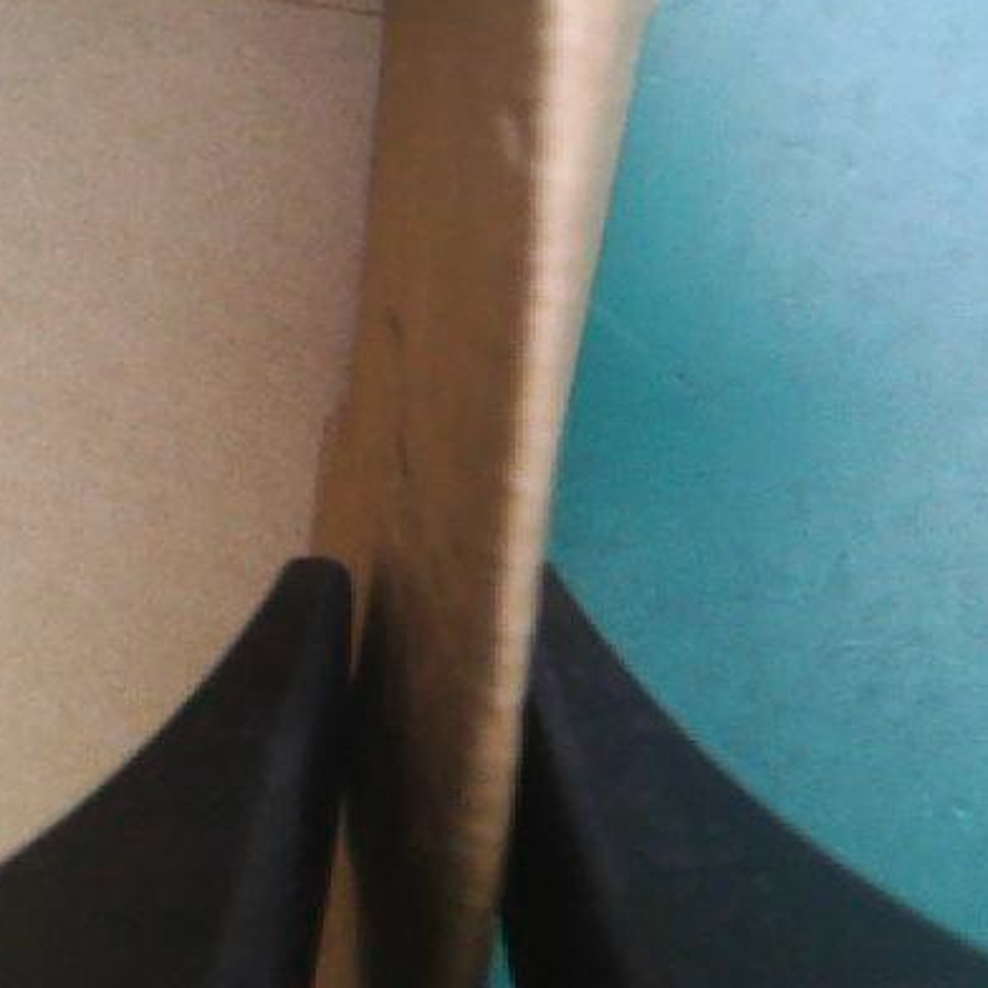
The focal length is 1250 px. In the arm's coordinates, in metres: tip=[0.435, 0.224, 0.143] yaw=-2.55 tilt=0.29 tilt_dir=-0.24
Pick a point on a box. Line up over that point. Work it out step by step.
Box: pixel (107, 155)
Going straight down, the gripper lands at: (489, 494)
Error right in the image ≈ -0.051 m
Error up in the image ≈ 0.046 m
Image right, in the arm's axes = (cos(yaw), sin(yaw)) = (cos(-2.55), sin(-2.55)) = (-0.830, -0.558)
Image up, in the arm's axes = (-sin(yaw), cos(yaw)) = (0.558, -0.830)
Move = error right × image right + error up × image up = -0.051 × (-0.830, -0.558) + 0.046 × (0.558, -0.830) = (0.068, -0.010) m
Goal = tip + move = (0.435, 0.224) + (0.068, -0.010) = (0.503, 0.214) m
Distance to move = √(0.068² + (-0.010)²) = 0.069 m
Lined up before the move (within 0.02 m)? 0.069 ≥ 0.02, so no
